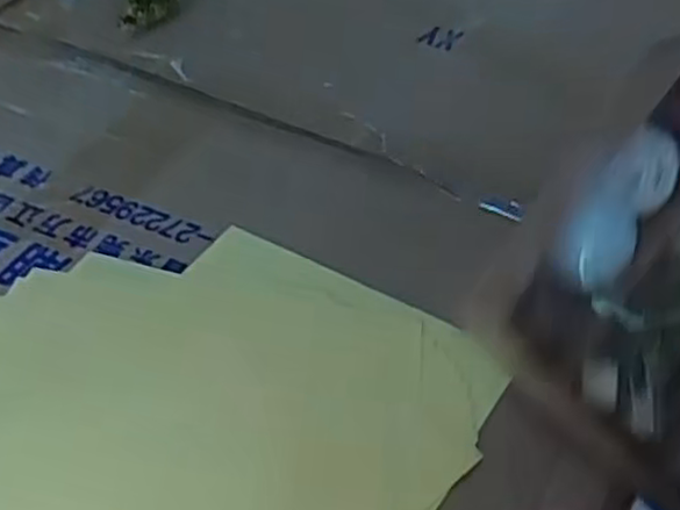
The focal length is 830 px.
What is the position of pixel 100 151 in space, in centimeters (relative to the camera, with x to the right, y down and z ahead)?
(-15.2, -6.5, 55.9)

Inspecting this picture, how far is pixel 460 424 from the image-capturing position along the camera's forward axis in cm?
39.0

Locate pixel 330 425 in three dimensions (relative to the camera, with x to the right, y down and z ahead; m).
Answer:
(-0.004, 0.084, 0.405)

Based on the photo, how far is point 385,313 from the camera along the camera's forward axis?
0.440 metres

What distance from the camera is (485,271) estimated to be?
1.642 ft

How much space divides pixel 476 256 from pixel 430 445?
148 mm

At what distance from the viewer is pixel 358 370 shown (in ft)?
1.383

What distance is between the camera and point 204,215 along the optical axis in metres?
0.542

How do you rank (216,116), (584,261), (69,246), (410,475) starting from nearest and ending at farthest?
(584,261) → (410,475) → (69,246) → (216,116)

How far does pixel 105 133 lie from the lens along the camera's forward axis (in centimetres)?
56.2

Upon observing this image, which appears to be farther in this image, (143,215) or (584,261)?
(143,215)

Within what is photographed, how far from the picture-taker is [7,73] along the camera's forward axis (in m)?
0.606

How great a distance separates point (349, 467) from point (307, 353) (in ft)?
0.225

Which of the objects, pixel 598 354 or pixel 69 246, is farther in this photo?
pixel 69 246

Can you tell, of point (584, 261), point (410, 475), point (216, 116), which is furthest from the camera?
point (216, 116)

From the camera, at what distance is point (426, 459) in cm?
38.5

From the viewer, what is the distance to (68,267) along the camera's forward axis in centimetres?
48.3

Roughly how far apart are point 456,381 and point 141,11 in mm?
379

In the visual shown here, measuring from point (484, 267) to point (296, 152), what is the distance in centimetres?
13.8

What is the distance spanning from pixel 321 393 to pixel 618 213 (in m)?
0.174

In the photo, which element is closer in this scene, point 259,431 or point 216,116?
point 259,431

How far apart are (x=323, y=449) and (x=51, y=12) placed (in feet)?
1.376

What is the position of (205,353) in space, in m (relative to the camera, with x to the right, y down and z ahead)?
(-0.070, 0.052, 0.442)
